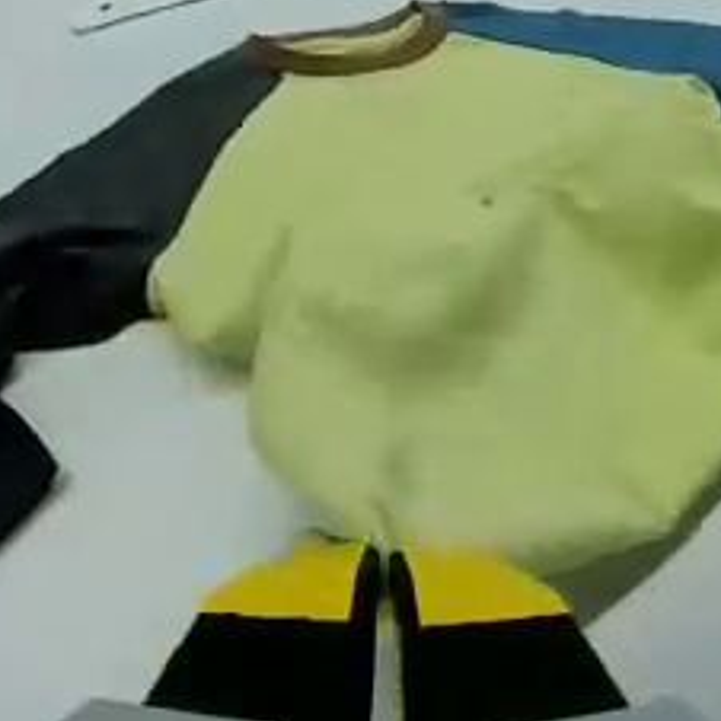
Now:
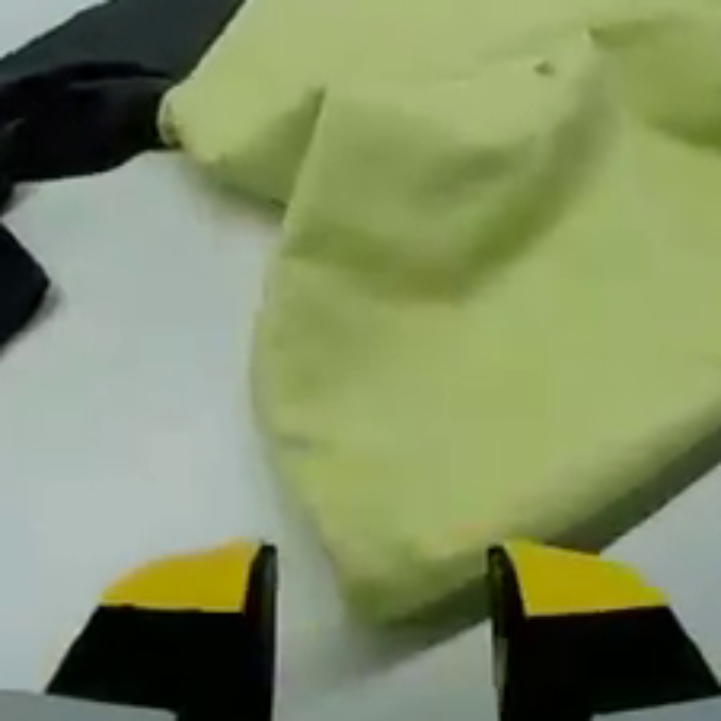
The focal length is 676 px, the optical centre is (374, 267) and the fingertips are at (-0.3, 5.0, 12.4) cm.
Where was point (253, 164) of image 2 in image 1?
[242, 332]
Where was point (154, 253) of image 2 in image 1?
[151, 427]
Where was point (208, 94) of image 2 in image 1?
[194, 257]
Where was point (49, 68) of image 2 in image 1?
[41, 230]
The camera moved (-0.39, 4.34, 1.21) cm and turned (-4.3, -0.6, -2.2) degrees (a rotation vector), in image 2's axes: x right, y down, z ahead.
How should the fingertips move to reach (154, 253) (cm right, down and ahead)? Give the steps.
Match in image 1: (151, 427)
Lens distortion: too large to triangulate
Depth by eye ≈ 21.8 cm
Right of the camera ≈ -7.4 cm
Down from the camera ≈ -0.5 cm
Offset = (right, down, depth) − fingertips = (-7.4, -0.5, 21.8) − (-0.3, 5.0, 12.4) = (-7.1, -5.5, 9.4) cm
Would the fingertips close on that exact spot? no
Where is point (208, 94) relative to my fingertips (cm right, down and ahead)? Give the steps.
Match in image 1: (194, 257)
Lens distortion: too large to triangulate
Depth by eye ≈ 25.8 cm
Right of the camera ≈ -6.6 cm
Down from the camera ≈ -6.9 cm
Offset = (right, down, depth) − fingertips = (-6.6, -6.9, 25.8) − (-0.3, 5.0, 12.4) = (-6.3, -11.9, 13.4) cm
Would the fingertips close on that exact spot? no
